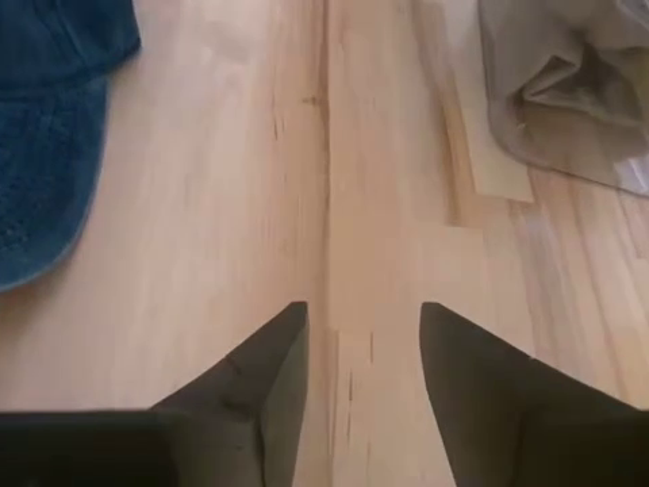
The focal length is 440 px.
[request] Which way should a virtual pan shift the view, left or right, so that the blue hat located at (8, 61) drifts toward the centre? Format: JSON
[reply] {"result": "left"}
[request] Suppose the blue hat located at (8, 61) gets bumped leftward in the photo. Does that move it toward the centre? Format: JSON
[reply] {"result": "no"}
